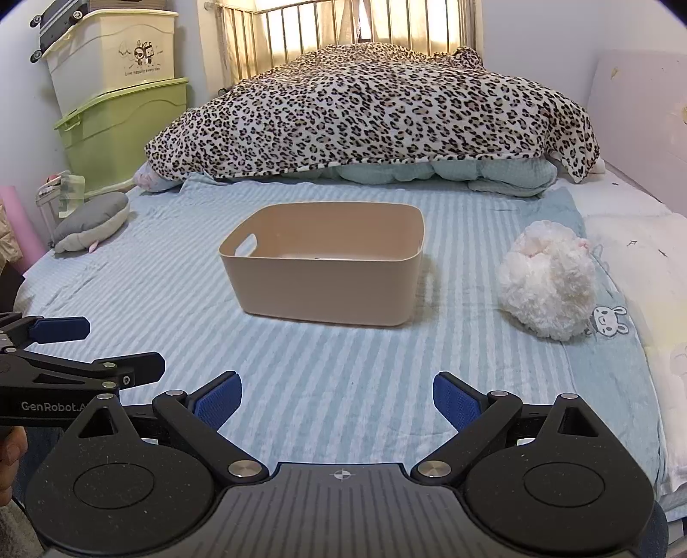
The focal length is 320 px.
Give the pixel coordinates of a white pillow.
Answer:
(644, 258)

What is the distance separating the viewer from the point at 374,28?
1.486 meters

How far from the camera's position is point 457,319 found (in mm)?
454

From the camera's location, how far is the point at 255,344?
1.469 feet

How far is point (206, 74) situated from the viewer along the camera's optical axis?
133.1 cm

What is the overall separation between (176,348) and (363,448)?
316 mm

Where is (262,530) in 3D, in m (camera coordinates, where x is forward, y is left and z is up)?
(0.042, 0.013, -0.037)

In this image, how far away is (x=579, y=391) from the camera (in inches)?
12.78

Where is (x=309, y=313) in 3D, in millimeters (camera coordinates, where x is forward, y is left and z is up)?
(457, 44, -17)

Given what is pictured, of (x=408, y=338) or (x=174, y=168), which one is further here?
(x=174, y=168)

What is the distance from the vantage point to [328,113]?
81.1 cm

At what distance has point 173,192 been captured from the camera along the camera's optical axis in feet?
3.454

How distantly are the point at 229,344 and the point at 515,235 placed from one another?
63.3 cm

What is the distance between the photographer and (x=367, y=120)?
2.591 ft

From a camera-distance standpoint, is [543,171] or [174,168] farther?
[174,168]

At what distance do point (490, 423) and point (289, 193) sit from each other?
917 millimetres

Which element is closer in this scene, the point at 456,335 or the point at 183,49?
the point at 456,335

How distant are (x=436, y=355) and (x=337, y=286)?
0.520 feet
